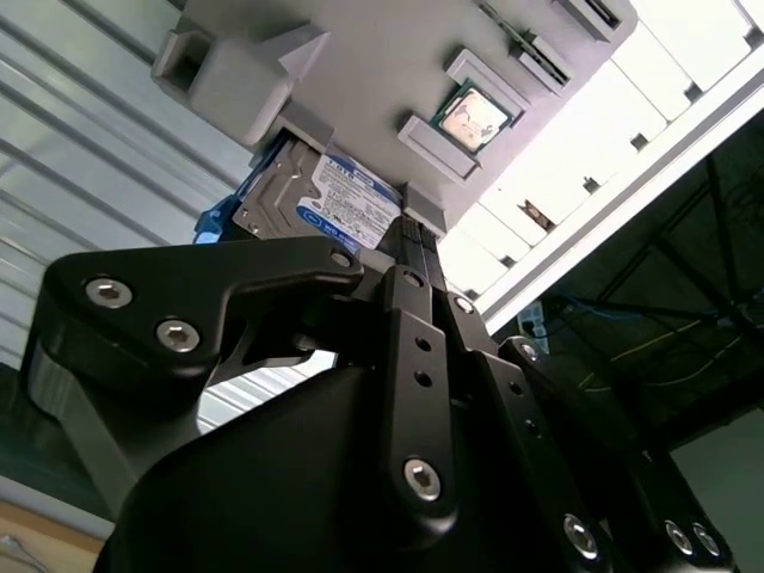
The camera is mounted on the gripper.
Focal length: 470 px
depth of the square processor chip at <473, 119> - 29.4 centimeters
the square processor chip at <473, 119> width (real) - 3.5 centimeters
